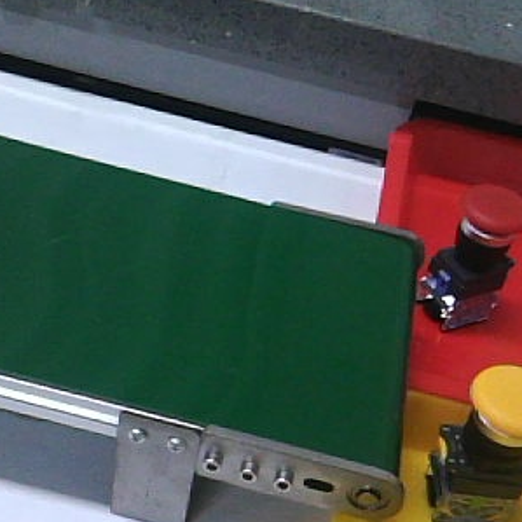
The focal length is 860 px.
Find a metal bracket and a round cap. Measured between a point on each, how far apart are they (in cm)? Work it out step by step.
Metal bracket: pixel (156, 449), depth ~ 34.0 cm
Round cap: pixel (517, 402), depth ~ 34.9 cm
Offset across the image ~ 14.7 cm
Depth offset = 34.9 - 34.0 = 0.9 cm
Straight-line distance = sqrt(offset across the image**2 + depth offset**2) = sqrt(14.7**2 + 0.9**2) = 14.7 cm
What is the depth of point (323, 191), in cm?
57.5
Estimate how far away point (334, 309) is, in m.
0.385
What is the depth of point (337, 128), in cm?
59.4
